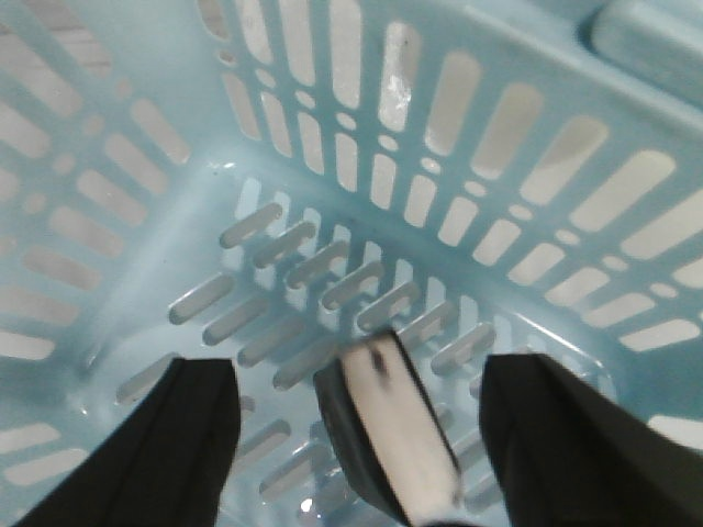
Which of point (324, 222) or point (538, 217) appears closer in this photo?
point (538, 217)

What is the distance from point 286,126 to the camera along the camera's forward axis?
24.9cm

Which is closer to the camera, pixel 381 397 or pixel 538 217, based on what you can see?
pixel 381 397

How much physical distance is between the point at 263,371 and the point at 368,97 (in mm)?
153

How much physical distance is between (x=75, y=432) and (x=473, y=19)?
0.833 feet

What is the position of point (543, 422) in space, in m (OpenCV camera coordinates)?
(0.033, 0.029, 0.093)

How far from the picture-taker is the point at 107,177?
237mm

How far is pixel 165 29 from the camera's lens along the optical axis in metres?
0.21

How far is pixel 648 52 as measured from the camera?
0.12 m

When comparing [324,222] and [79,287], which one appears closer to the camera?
[79,287]

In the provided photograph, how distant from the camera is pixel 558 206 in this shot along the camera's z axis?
7.36 inches

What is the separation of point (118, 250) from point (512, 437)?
22.7 cm

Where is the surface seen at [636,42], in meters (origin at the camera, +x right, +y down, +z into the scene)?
(0.064, -0.046, 0.121)

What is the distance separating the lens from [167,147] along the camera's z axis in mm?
262

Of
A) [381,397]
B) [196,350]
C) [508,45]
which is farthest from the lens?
[196,350]

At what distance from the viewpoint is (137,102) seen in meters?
0.23

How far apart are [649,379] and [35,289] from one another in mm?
277

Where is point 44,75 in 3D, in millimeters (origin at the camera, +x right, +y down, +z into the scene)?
(-103, -60, 185)

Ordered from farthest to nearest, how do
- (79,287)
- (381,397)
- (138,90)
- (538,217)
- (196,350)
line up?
(196,350)
(79,287)
(138,90)
(538,217)
(381,397)

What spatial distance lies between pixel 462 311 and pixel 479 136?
0.13 m

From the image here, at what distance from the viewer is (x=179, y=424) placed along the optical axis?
0.09 metres

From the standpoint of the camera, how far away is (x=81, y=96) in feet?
0.67

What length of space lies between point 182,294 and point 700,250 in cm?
23.1
